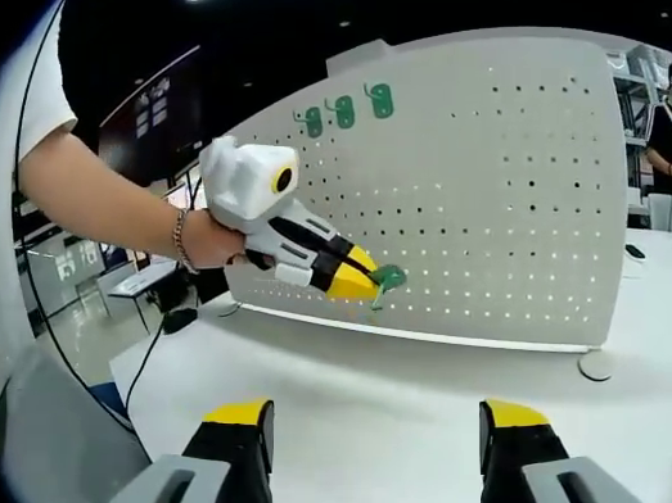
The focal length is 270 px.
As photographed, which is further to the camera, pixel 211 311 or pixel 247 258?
pixel 211 311

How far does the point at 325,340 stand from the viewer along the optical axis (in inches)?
15.87

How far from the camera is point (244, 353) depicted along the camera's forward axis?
40.8cm

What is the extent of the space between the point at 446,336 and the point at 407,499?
0.229 metres

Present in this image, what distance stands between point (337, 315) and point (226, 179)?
0.293 metres

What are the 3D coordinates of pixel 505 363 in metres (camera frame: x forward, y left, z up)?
(0.254, -0.198, -0.131)

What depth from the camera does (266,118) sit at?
0.394 metres

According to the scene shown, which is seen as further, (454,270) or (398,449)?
(454,270)

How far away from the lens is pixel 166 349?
1.508ft

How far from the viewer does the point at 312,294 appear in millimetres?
451

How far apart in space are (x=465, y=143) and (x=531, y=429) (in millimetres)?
269

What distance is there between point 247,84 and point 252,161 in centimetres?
364.0

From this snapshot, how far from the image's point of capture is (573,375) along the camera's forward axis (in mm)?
191

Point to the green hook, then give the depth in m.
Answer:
(386, 276), 0.235 m

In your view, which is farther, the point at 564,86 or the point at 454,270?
the point at 454,270

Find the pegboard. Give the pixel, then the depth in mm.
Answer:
[496,207], 249 mm

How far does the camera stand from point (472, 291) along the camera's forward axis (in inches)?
11.49

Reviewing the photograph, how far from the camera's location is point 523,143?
0.211 meters

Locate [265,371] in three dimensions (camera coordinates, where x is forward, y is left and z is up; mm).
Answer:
(350, 104, -167)
